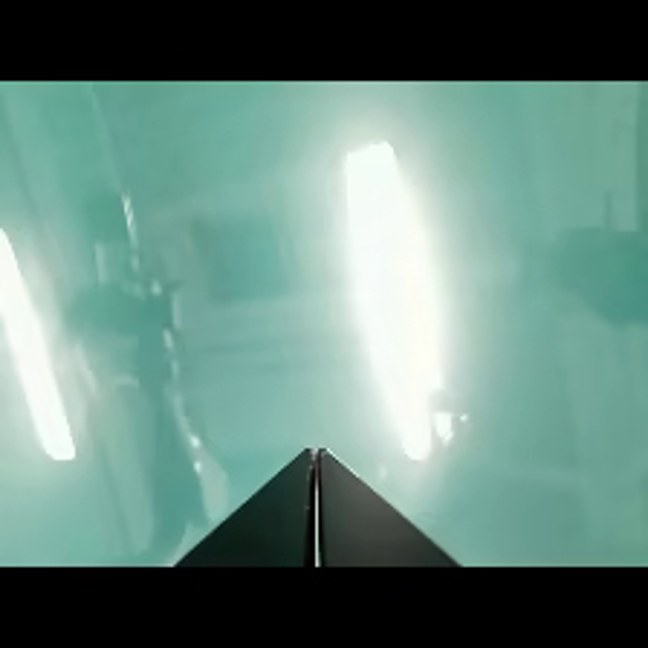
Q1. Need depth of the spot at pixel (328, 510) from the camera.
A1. about 0.130 m

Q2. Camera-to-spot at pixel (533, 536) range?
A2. about 0.296 m

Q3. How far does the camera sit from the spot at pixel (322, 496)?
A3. about 0.138 m

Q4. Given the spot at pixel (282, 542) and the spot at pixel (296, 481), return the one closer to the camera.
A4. the spot at pixel (282, 542)

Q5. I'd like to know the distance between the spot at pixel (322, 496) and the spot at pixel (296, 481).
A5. about 0.008 m

